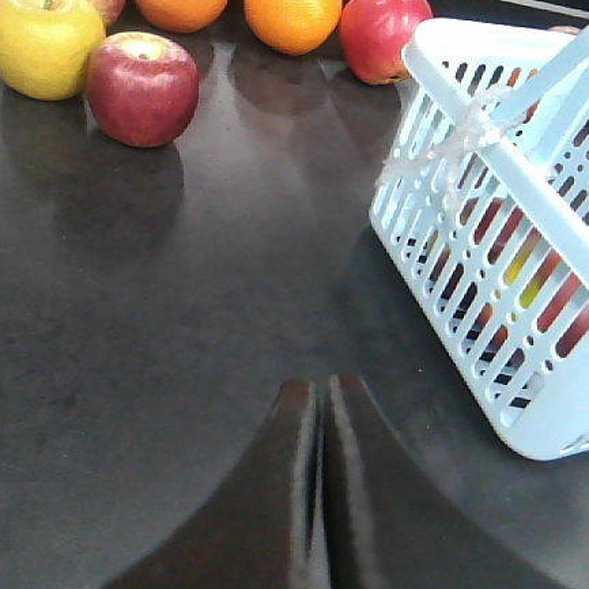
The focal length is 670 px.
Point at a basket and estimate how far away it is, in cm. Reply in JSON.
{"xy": [524, 188], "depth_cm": 33.5}
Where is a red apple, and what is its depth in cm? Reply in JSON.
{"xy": [143, 79], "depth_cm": 46.6}
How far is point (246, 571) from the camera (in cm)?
6.3
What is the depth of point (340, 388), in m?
0.112
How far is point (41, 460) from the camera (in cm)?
31.5
